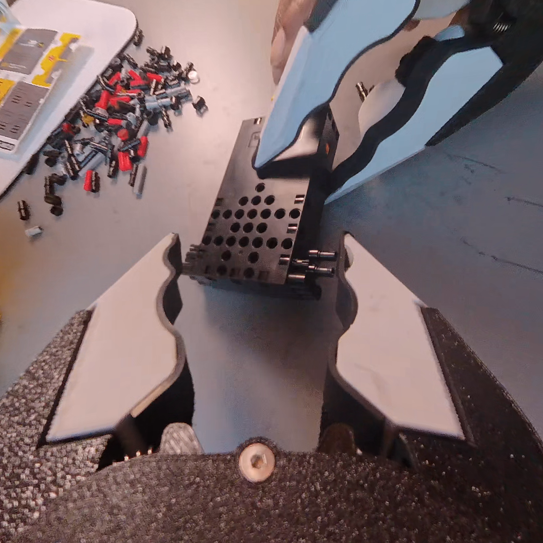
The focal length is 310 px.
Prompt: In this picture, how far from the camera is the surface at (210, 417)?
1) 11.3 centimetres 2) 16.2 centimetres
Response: 2

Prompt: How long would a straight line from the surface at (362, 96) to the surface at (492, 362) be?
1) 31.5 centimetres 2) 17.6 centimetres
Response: 2

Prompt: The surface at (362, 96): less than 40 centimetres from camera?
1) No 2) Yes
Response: 2

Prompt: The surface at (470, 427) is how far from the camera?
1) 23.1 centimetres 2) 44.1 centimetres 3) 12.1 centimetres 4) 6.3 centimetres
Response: 4

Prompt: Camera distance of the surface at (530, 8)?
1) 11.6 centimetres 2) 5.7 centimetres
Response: 1

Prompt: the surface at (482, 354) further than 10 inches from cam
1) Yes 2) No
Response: 2

